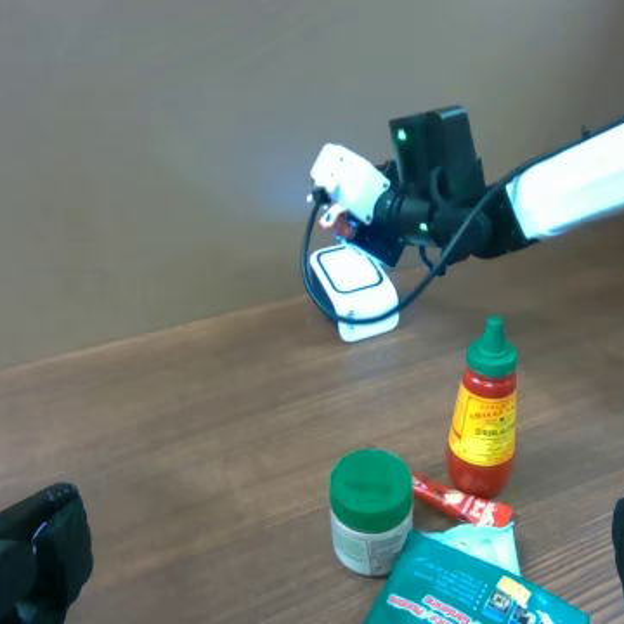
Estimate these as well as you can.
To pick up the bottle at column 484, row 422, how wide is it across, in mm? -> 49mm
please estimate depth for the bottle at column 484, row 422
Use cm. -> 47.1cm
